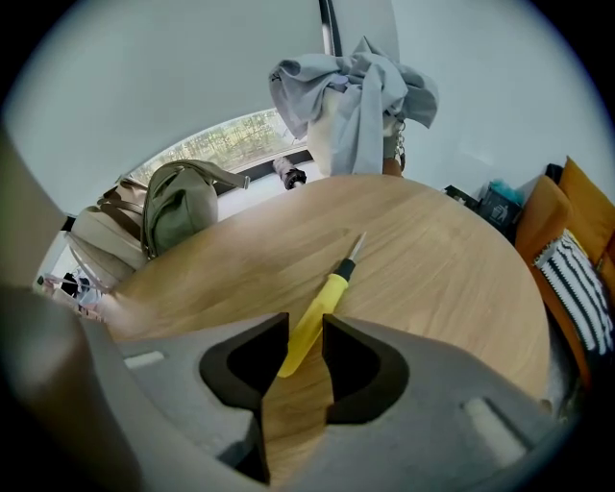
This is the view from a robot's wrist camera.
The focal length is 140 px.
Depth order question: does the handle at pixel (321,308) come after the spot at (209,181) going away from the camera? Nope
Tell me how much more distant the spot at (187,159) is than the spot at (386,278). A rough figure will do. Around 4 in
How far from the camera would you say the spot at (301,279) is? A rough figure will do. Around 6 in
Quick check: how far is the spot at (301,279) from the spot at (209,181)? A rough figure will do. Around 13 in
